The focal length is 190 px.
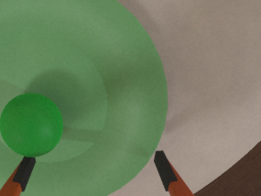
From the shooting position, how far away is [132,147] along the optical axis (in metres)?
0.123

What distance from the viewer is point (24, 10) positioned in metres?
0.087

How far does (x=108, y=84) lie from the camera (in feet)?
0.378

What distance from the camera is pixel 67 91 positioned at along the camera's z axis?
113 millimetres

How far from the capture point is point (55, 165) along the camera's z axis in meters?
0.127

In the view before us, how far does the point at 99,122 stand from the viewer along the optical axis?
4.85 inches

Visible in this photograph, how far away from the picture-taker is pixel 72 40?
103 millimetres

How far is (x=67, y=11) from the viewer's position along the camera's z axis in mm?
92
